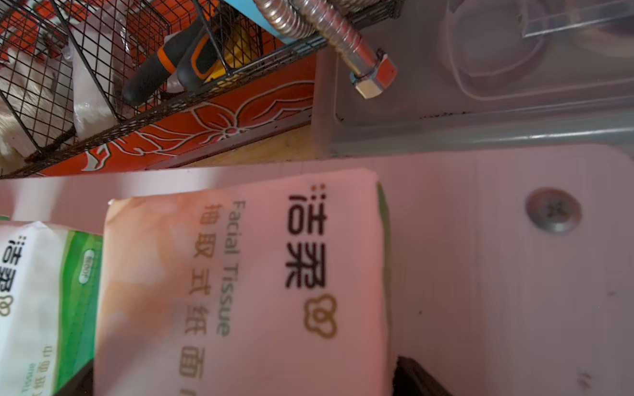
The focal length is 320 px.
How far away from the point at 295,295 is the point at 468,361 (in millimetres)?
64

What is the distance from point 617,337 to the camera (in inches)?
3.72

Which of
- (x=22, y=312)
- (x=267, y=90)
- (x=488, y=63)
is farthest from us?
(x=267, y=90)

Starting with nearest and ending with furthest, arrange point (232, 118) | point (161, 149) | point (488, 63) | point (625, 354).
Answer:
point (625, 354), point (488, 63), point (232, 118), point (161, 149)

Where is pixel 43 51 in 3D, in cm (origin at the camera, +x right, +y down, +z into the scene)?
(-31.1, -15.6, 31.6)

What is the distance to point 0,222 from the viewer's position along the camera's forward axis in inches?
5.08

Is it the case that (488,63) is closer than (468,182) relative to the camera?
No

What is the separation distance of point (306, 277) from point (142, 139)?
669 millimetres

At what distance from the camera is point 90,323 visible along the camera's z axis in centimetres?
14.1

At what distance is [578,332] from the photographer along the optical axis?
0.318ft

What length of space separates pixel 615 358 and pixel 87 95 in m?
0.359

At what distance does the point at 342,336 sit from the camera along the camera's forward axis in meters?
0.065

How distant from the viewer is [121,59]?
0.296 m

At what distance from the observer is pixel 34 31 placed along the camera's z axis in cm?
31.7

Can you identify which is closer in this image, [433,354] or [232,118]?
[433,354]

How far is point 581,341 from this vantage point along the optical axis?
3.79 inches

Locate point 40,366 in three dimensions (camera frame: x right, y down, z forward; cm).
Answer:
(-11.9, 6.9, 12.1)

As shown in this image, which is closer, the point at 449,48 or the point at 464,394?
the point at 464,394

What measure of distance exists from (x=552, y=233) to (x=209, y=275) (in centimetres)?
9.6

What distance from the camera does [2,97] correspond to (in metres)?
0.242

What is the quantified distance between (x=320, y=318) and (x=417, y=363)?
0.046 metres

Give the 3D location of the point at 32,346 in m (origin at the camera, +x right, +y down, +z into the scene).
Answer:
(-0.121, 0.059, 0.118)

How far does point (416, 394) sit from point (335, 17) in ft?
0.496
